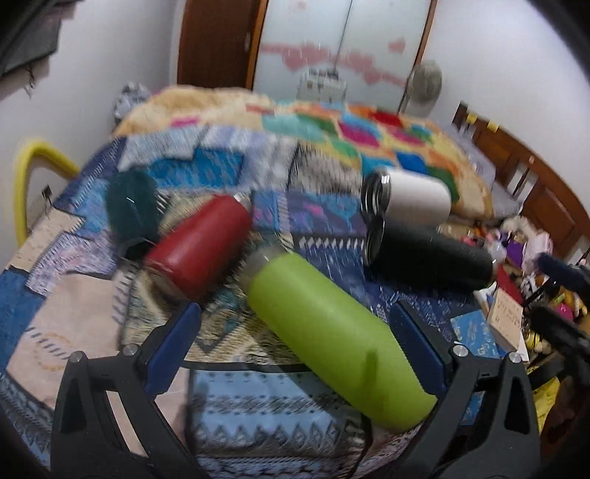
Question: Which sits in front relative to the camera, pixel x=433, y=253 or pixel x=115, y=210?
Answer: Pixel x=115, y=210

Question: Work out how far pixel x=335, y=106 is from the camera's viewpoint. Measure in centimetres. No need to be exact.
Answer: Roughly 94 cm

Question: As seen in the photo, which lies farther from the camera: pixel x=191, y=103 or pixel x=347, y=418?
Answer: Pixel x=191, y=103

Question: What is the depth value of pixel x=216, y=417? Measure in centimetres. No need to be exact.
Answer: Roughly 12 cm

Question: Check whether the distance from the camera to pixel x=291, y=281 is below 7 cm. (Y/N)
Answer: N

